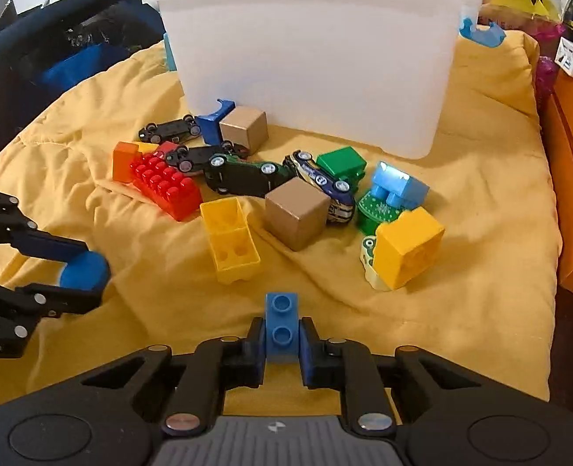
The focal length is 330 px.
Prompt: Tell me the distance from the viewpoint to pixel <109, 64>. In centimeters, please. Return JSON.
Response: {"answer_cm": 62.4}

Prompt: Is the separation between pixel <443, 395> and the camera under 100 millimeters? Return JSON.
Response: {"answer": true}

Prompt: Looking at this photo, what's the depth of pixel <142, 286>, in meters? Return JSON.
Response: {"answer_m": 0.179}

